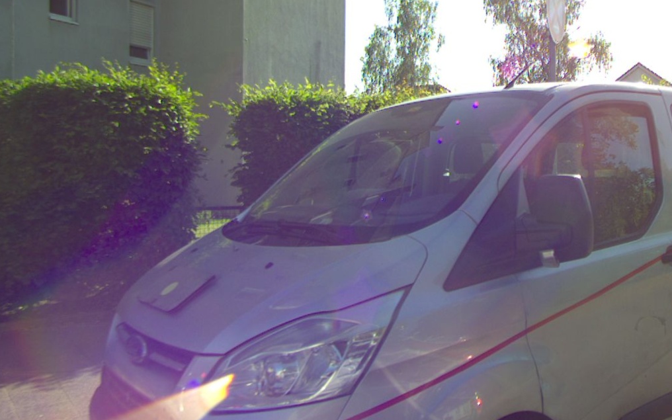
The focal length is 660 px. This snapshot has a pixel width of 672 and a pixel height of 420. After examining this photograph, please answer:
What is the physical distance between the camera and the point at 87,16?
48.1ft

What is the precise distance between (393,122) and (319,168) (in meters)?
0.62

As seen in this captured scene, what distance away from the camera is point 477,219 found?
3.99m

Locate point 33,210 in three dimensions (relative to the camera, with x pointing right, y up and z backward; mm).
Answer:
(-2657, 9, -6106)

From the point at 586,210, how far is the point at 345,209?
1.19 m

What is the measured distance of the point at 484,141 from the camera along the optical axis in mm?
2513

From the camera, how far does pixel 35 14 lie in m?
13.7

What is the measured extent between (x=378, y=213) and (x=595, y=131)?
3.22 ft

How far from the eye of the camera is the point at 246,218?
3.34m

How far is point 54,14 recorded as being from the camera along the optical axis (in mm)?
14085

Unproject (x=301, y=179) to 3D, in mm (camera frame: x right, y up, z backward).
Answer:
(-179, 162, -3597)

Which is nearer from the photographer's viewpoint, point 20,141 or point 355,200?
point 355,200

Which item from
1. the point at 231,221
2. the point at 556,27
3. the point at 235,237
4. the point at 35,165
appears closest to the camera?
the point at 235,237

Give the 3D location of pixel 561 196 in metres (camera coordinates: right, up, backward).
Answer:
(0.77, 0.04, -2.18)

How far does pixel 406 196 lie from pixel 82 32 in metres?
13.7

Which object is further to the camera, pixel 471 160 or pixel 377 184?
pixel 377 184

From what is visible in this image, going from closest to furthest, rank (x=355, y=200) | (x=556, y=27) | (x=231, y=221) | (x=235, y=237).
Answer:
(x=355, y=200) → (x=235, y=237) → (x=231, y=221) → (x=556, y=27)

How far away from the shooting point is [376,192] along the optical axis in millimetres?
2858

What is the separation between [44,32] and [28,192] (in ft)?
28.9

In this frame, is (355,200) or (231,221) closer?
(355,200)

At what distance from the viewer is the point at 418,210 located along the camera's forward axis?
2434mm

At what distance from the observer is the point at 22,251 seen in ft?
20.0

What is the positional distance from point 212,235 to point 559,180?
1785 millimetres
